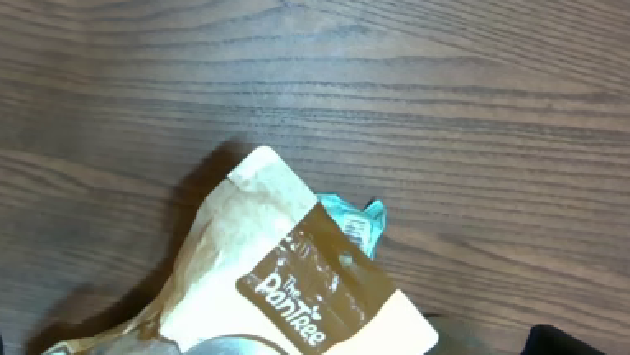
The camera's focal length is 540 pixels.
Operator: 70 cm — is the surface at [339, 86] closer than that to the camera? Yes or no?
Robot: Yes.
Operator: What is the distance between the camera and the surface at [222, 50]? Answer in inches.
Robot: I'd say 12.4 in.
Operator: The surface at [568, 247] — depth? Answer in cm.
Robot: 40.1 cm, roughly.
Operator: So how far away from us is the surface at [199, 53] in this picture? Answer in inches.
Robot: The depth is 12.3 in.
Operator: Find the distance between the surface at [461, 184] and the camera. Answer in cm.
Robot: I'd say 37.1 cm.
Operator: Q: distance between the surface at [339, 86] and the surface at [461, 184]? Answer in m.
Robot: Roughly 0.108 m in a straight line.
